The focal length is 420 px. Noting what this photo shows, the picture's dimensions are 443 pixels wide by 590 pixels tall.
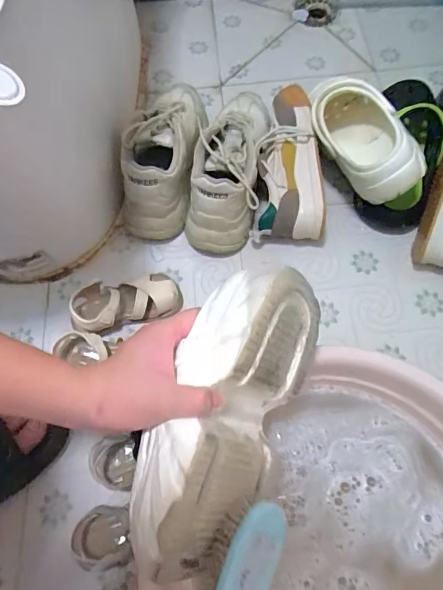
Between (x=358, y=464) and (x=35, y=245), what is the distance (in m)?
0.497

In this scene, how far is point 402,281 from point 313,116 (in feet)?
0.904

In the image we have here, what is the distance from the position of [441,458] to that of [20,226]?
57.8 cm

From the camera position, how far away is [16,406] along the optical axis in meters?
0.315

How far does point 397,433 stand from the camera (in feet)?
1.466

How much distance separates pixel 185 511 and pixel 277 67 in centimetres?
81.8

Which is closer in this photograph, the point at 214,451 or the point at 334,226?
the point at 214,451

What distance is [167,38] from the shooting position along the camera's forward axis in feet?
2.830

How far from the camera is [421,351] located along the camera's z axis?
569mm

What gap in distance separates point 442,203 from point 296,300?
1.105ft

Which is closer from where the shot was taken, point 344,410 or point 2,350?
point 2,350

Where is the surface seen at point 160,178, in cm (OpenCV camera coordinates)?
(-8.6, -16.5, 58.7)

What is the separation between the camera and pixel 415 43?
81.6 cm

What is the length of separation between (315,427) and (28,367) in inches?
11.70

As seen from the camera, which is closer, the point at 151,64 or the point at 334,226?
the point at 334,226

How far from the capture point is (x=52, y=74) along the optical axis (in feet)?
3.793

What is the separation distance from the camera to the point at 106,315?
22.61 inches

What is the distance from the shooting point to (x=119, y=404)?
0.316m

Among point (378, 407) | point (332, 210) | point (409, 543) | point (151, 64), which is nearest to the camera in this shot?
point (409, 543)

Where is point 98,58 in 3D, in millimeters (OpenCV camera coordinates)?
(-332, -637, 1119)

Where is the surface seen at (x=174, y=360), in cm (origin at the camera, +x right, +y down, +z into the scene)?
(-3.9, 5.5, 34.4)

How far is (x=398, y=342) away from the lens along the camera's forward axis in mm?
576

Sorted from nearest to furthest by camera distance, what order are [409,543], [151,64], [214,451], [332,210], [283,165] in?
1. [214,451]
2. [409,543]
3. [283,165]
4. [332,210]
5. [151,64]
